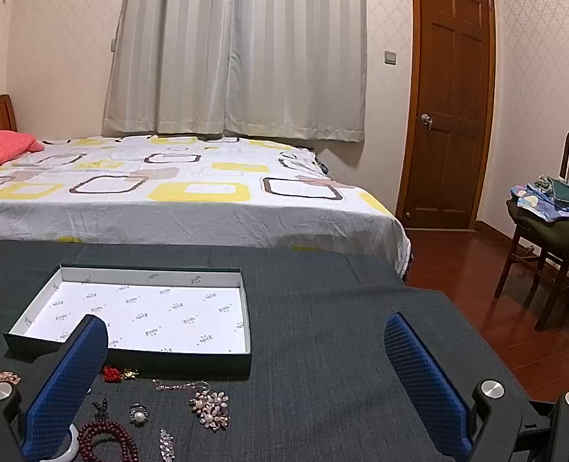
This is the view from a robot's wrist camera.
Report the depth value at point (484, 257). Round it.
7 ft

Judging by depth only, is point (415, 125) nearer to the viewer than point (75, 179)? (yes/no)
No

Could you estimate how far point (205, 402) is from the camera? Round it.
1 ft

Does point (432, 196) or point (30, 394) sit farther from the camera?
Point (432, 196)

Determine the distance from point (30, 394) to point (432, 196). Round it.
9 ft

Need depth of point (152, 49) from the camera. Round it.
6 ft

